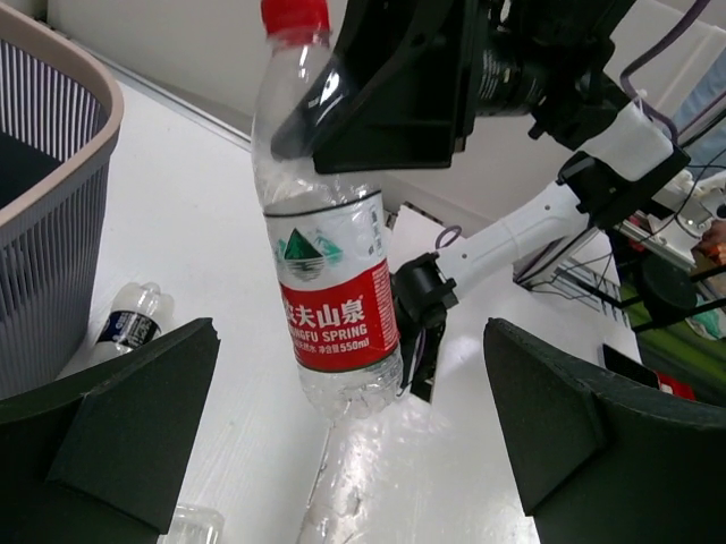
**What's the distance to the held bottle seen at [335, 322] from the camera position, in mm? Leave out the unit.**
235

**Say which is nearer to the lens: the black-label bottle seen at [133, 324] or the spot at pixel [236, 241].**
black-label bottle seen at [133, 324]

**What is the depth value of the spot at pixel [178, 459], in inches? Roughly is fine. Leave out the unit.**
5

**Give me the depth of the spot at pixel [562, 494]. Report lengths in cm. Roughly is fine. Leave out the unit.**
9

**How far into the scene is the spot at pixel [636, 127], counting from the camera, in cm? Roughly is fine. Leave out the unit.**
41

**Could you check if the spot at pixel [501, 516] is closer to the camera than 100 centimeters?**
Yep.

